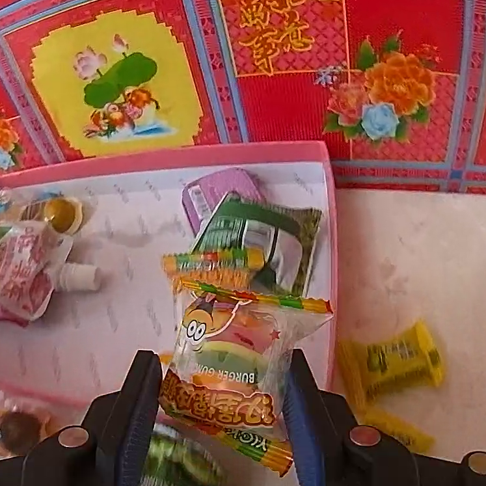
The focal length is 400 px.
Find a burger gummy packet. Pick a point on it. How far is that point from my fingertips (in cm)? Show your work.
Where the fingertips would meet: at (225, 367), depth: about 12.9 cm
Burger gummy packet: at (229, 362), depth: about 11.1 cm
Forward = object depth - fingertip depth = 11.1 - 12.9 = -1.8 cm
Right of the fingertips: about 0.1 cm
Down from the fingertips: about -0.7 cm
Distance = sqrt(forward^2 + right^2 + down^2) = sqrt((-1.8)^2 + 0.1^2 + (-0.7)^2) = 1.9 cm
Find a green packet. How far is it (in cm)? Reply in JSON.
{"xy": [183, 477], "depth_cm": 13.2}
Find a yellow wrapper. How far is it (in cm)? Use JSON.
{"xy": [407, 360], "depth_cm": 15.5}
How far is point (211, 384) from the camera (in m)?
0.11
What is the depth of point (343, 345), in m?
0.17
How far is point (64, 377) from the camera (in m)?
0.20
